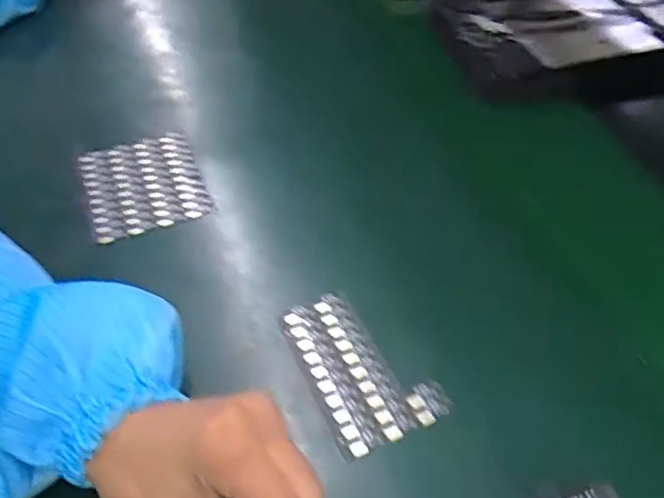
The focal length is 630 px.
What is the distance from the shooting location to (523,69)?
55.1cm

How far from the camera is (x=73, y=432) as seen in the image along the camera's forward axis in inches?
10.94

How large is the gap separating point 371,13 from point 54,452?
25.28 inches

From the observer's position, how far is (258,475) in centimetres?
25.0

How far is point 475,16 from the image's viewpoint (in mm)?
596

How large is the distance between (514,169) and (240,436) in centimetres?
65.3

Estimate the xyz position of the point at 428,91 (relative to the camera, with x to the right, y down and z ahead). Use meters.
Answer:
(0.124, -0.202, 0.801)

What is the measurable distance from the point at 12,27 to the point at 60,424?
0.510m

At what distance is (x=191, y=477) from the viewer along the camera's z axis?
0.814 ft

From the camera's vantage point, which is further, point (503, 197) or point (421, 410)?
point (503, 197)

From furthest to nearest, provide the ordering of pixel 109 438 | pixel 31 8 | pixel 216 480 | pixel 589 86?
pixel 31 8 → pixel 589 86 → pixel 109 438 → pixel 216 480

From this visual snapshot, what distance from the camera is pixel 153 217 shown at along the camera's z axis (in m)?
0.447

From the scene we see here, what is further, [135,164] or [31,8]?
[31,8]

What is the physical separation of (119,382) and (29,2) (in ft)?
1.683

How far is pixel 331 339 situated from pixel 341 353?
1.1 centimetres

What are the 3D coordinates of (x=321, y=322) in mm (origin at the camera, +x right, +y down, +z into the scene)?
(-6, 44, 377)

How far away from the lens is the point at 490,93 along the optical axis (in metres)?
0.614

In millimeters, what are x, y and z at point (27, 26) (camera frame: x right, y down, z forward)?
(-306, -224, 648)

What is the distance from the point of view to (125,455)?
0.267 metres

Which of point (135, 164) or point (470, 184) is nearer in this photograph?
point (135, 164)

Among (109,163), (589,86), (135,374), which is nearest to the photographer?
(135,374)

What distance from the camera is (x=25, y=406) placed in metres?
0.276
